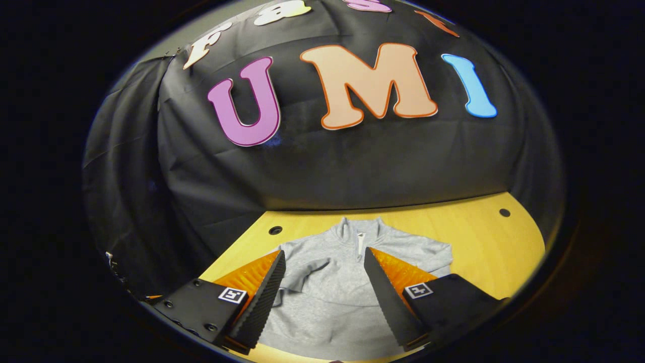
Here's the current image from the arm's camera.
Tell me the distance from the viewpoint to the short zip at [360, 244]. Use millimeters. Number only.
409

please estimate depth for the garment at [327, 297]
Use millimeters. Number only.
263

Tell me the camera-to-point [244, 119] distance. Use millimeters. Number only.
453

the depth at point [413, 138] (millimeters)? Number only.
428

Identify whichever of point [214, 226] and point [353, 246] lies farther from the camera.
point [214, 226]

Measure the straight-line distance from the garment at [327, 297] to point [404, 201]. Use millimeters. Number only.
435

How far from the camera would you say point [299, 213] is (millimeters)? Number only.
648

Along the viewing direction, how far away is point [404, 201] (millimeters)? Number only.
526

